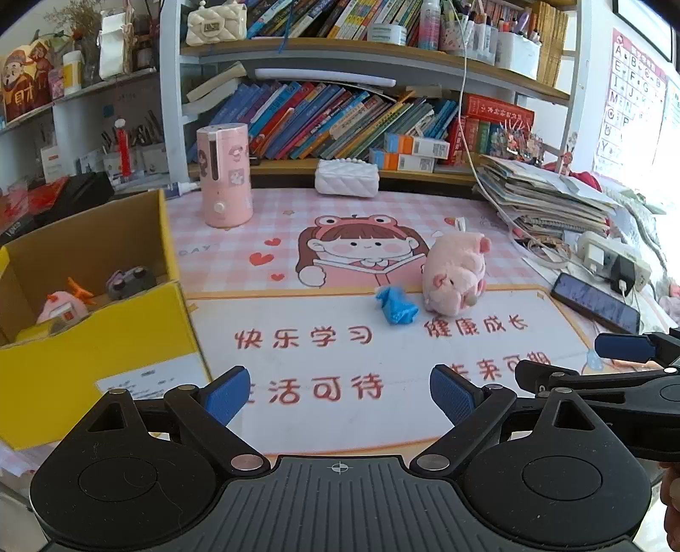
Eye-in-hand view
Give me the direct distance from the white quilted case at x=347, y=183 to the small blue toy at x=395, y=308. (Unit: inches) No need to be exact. 14 inches
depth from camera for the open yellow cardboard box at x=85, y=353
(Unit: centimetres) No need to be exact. 16 centimetres
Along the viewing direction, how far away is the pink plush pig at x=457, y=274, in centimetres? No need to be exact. 32 centimetres
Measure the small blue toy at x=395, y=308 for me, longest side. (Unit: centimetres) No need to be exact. 5 centimetres
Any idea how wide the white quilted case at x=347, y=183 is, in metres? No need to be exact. 0.12 metres
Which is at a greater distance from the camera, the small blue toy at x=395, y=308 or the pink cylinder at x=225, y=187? The pink cylinder
